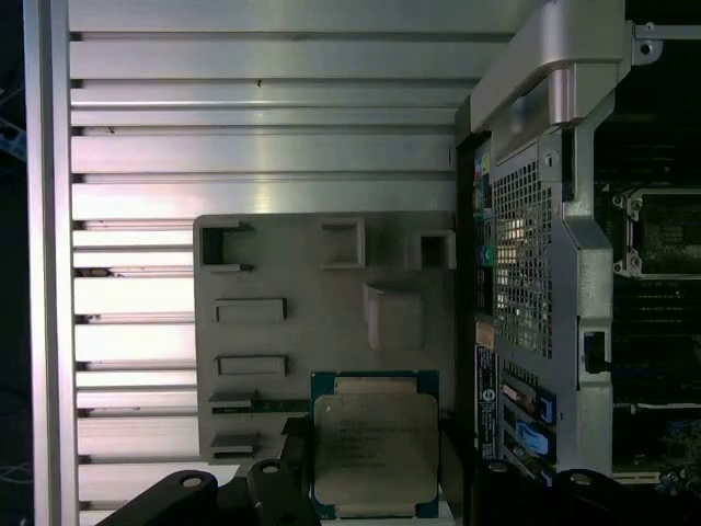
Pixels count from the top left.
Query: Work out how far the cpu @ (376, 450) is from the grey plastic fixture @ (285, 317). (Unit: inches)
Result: 8.8 inches
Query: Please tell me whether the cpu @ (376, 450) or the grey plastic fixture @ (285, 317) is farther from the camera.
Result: The grey plastic fixture
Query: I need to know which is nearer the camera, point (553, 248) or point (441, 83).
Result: Point (553, 248)
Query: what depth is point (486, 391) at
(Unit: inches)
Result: 14.0 inches
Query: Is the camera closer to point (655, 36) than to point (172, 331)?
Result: Yes
